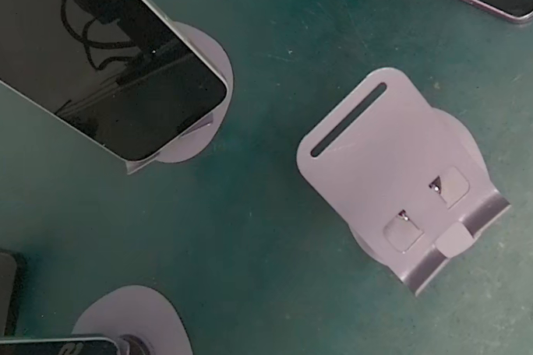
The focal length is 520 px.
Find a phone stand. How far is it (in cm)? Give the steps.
Location: (393, 159)
Endpoints: (336, 107), (470, 246)
Apparent span = sqrt((470 - 336)^2 + (246 - 107)^2) = 193 px
Physical span ≈ 8.3 cm
Depth = focal length * physical span / apparent span = 520 * 8.3 / 193 = 22.4 cm
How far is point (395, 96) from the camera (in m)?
0.211
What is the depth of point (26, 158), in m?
0.356
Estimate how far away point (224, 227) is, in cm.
31.7
